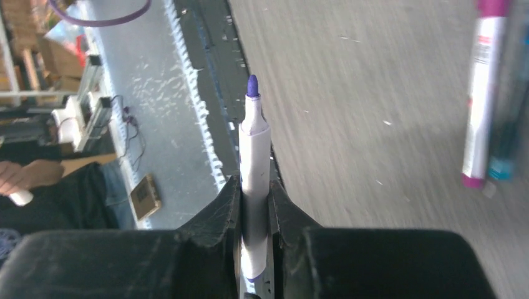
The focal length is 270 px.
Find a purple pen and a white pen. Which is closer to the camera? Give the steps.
Purple pen: at (481, 88), depth ≈ 15.6 cm
White pen: at (254, 128), depth ≈ 10.2 cm
Depths: 10.2 < 15.6
Closer to the camera: white pen
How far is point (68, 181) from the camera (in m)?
0.949
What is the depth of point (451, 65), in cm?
17.2
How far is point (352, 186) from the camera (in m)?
0.240
